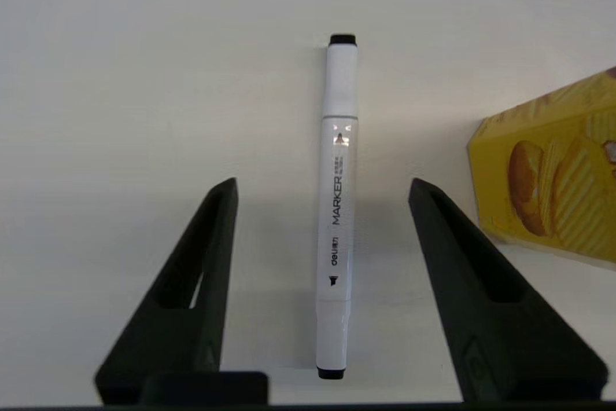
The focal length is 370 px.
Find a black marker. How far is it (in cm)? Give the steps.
Pixel: (335, 208)
Opposite edges: (330, 379), (343, 33)
Span in pixels = √((343 − 330)² + (379 − 33)²) = 346 px
Actual span ≈ 16.3 cm
Depth = focal length × actual span ÷ span in pixels = 370 × 16.3 ÷ 346 = 17.4 cm
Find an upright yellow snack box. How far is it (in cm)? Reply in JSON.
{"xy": [578, 179], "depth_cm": 10.6}
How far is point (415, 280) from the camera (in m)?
0.181
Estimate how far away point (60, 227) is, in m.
0.183
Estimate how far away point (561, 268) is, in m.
0.180
